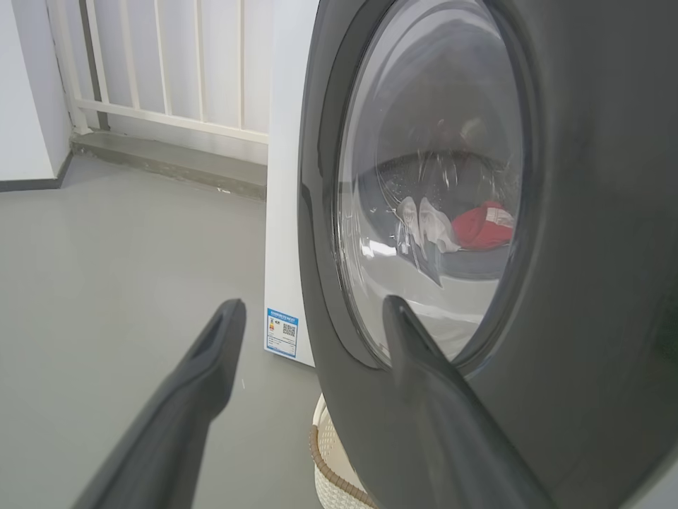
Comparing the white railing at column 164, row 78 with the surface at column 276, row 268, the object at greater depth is the white railing at column 164, row 78.
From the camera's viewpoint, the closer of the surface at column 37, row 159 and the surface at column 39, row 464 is the surface at column 39, row 464.
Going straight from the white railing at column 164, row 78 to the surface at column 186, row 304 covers 833 mm.
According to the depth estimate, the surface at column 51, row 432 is 469 mm from the camera.
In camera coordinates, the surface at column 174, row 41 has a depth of 1060 mm.
